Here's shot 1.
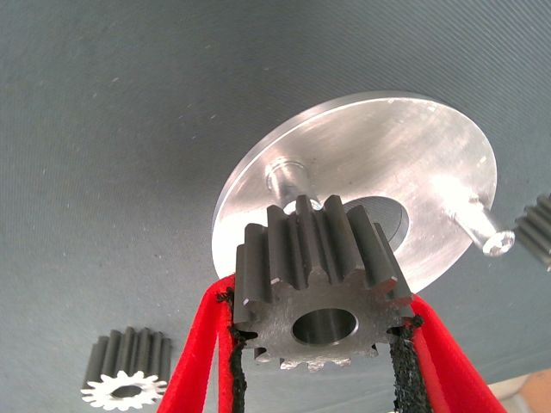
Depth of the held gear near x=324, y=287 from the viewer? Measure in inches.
2.7
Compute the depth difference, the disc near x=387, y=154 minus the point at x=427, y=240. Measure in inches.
-1.4
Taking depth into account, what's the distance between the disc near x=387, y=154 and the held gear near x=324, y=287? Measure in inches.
3.2
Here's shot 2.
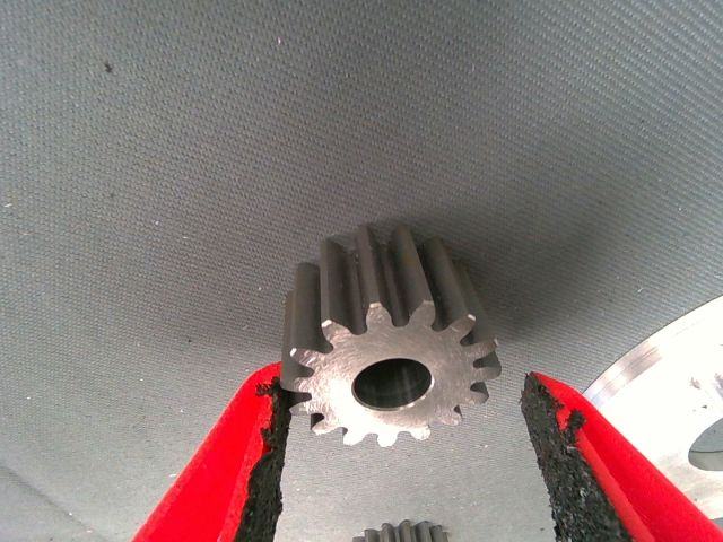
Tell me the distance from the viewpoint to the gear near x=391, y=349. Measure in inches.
3.1
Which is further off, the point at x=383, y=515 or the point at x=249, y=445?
point at x=383, y=515
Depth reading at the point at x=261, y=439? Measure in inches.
2.8
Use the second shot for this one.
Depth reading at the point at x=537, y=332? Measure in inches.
4.5
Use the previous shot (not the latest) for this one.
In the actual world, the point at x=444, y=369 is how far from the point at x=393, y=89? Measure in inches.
3.8
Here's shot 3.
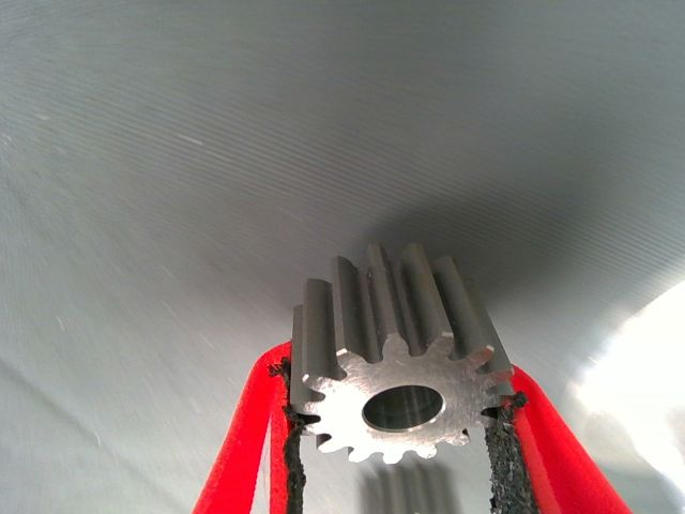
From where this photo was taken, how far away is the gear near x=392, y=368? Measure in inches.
2.8
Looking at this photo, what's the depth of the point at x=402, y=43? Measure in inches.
2.7
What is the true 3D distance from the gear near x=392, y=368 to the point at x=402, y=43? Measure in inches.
2.1
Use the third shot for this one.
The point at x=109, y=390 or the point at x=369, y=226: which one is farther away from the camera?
point at x=109, y=390
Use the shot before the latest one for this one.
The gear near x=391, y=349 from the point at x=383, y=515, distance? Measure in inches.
4.8
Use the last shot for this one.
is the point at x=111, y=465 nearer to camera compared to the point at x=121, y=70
No
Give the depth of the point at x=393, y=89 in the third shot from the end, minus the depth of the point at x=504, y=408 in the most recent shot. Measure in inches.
1.9
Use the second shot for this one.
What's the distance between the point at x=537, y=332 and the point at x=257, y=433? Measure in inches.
3.0
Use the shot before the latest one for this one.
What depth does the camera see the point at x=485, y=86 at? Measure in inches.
2.9
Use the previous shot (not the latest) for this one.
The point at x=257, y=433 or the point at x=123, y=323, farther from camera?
point at x=123, y=323
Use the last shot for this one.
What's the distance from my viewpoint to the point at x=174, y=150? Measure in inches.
3.0
